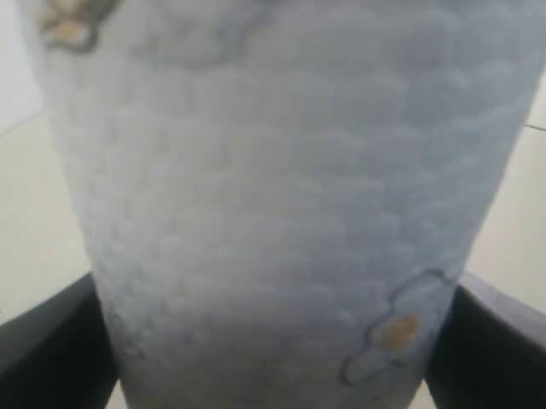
Along the camera's viewing axis, the spot at (525, 282) is 33.9 cm out.
Ranking the spot at (59, 266) and the spot at (39, 165) by depth, the farther comes out as the spot at (39, 165).
The spot at (48, 264) appears at a camera distance of 33.0 cm.
The camera's distance to the spot at (256, 273) comes out to 5.9 cm.
The direct distance between the spot at (39, 165) and the spot at (525, 282) works out to 45.2 cm.
The camera is separated from the spot at (116, 321) by 7.7 cm.
From the lens, the spot at (81, 383) is about 8.1 cm away.
